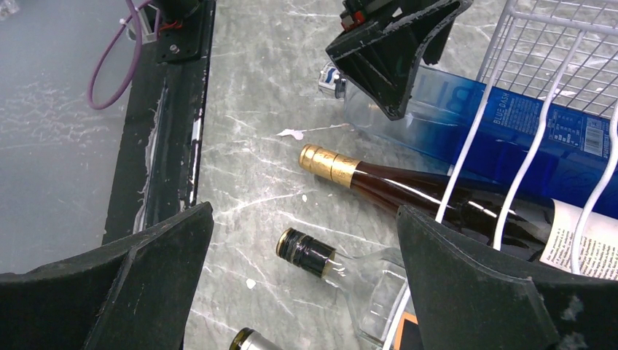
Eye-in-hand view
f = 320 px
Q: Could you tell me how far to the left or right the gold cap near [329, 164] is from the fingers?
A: right: 1.9 cm
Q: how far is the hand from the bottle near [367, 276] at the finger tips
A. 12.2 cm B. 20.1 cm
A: A.
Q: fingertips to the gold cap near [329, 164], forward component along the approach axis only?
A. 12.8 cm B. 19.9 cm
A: A.
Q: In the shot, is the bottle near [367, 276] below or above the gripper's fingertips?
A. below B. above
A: A.
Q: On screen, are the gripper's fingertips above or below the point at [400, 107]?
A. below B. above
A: A.
